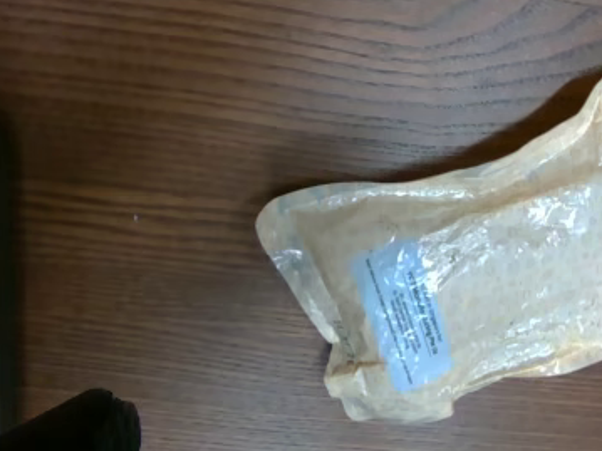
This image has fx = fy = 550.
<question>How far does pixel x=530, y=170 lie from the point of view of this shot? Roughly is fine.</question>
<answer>Its depth is about 10in.</answer>
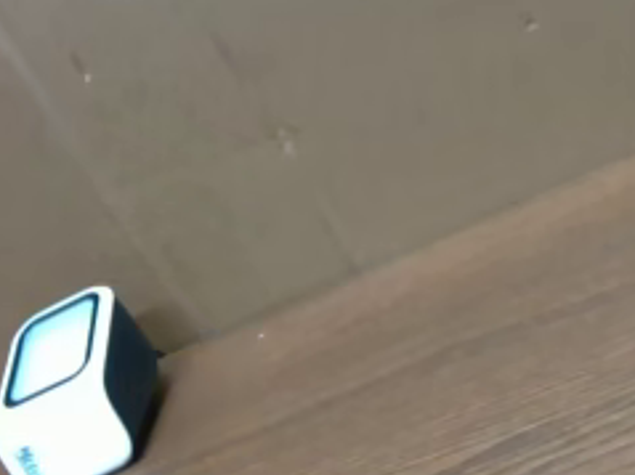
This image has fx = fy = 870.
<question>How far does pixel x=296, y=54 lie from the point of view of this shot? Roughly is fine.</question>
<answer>Its depth is about 24in.</answer>
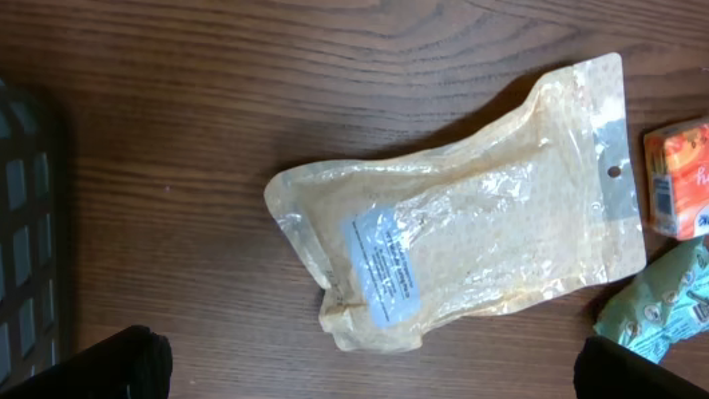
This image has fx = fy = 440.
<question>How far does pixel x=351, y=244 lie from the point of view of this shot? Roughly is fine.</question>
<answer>Its depth is about 10in.</answer>
